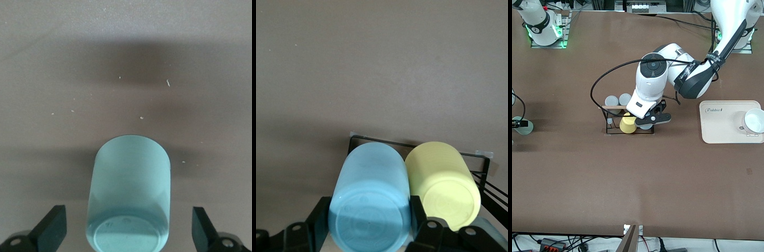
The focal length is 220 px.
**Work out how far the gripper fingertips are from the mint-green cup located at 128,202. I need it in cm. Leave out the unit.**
3.6

